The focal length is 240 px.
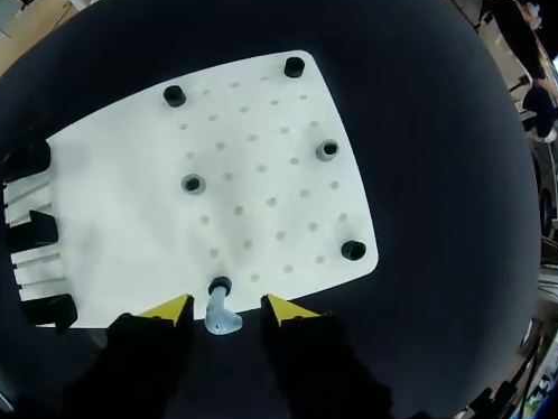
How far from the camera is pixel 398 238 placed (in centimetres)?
15.4

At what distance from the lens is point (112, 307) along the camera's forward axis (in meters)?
0.122

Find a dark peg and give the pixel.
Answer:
(219, 282)

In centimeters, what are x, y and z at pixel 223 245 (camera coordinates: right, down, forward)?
(-3.2, 2.1, 13.3)

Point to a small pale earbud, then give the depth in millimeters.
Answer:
[221, 317], 100 millimeters

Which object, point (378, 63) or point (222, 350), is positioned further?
point (378, 63)

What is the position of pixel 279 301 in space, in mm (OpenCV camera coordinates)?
(1, 42, 103)

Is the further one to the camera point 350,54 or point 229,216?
point 350,54

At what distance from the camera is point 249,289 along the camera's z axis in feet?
0.439

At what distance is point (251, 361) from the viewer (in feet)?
0.454

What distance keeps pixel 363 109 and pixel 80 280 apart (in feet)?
0.788

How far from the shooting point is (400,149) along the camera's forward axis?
0.157m

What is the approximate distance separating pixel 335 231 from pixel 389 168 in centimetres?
6.3

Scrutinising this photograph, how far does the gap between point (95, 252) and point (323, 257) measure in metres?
0.149

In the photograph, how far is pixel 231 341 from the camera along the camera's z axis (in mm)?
137

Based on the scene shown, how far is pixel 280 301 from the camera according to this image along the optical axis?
10.3 centimetres

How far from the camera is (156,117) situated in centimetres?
13.1

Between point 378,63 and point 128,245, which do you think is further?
point 378,63

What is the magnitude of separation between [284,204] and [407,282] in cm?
11.3
